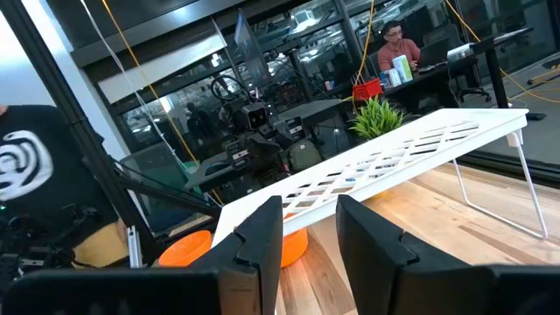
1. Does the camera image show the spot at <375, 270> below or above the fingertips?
Below
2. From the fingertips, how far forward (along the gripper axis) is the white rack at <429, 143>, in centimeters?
22.7 cm
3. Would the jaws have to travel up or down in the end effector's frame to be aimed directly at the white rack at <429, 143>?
Down
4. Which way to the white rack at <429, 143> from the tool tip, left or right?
Right
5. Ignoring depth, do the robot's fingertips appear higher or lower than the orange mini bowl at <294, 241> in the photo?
Higher
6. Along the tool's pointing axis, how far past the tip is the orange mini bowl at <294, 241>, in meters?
0.304 m
